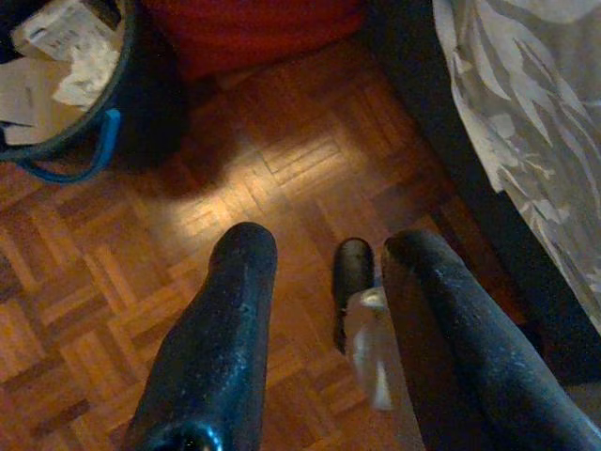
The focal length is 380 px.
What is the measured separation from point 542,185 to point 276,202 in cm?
40.0

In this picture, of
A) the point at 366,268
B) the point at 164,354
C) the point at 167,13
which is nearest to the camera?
the point at 164,354

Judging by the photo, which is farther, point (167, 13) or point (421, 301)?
point (167, 13)

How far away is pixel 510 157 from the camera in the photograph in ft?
1.413

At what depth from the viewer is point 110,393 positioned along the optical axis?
0.683 metres

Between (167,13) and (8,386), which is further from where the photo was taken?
(8,386)

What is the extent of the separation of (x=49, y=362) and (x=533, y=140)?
0.836 meters

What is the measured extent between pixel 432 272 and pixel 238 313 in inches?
1.54

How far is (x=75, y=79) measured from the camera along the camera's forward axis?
546mm

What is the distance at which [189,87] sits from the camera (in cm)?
67.6

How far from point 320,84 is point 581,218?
446mm

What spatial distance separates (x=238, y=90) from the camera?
0.670 metres

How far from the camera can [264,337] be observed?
7.1 centimetres

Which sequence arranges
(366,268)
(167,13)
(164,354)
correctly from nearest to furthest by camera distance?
(164,354)
(167,13)
(366,268)

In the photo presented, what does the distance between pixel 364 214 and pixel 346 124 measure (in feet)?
0.526

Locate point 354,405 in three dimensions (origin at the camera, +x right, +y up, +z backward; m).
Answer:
(0.089, -0.307, -0.660)

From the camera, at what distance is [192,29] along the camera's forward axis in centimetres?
50.8

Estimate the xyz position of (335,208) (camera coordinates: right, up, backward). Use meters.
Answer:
(0.056, 0.036, -0.661)

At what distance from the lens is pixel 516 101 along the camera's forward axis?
1.237 feet

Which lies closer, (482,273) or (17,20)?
(17,20)

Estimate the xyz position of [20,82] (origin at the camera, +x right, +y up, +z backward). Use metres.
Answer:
(-0.391, 0.204, -0.521)

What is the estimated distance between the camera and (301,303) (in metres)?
0.664

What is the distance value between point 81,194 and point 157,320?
27.1 cm
